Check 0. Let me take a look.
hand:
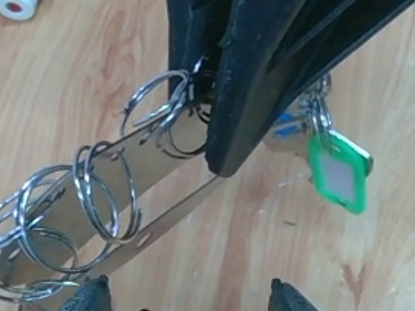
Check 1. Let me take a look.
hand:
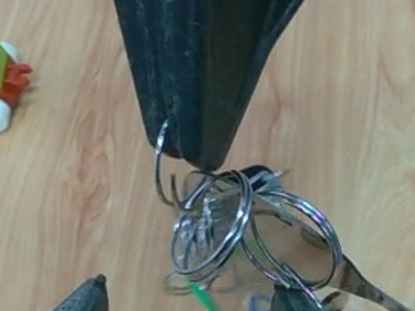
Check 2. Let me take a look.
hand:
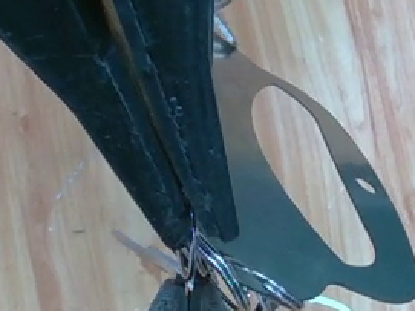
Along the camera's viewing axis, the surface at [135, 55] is 0.091 metres out.
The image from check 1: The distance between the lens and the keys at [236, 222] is 0.139 metres.
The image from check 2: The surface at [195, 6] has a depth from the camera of 0.088 metres.
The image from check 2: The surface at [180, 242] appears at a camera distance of 0.120 metres.
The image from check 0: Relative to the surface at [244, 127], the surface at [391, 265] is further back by 0.167 metres.
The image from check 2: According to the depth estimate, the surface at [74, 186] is 0.382 metres from the camera.
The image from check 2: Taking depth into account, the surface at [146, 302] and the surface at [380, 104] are 0.169 metres apart.
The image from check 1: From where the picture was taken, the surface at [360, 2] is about 0.439 metres away.
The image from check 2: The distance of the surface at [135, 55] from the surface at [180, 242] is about 0.041 metres.
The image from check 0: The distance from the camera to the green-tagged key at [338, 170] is 0.237 metres.
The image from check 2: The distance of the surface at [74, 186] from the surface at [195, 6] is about 0.306 metres.
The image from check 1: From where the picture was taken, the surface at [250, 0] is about 0.125 metres away.
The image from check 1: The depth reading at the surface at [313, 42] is 0.433 metres.
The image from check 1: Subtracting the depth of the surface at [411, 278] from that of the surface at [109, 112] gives 0.112 metres.
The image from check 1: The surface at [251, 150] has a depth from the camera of 0.403 metres.
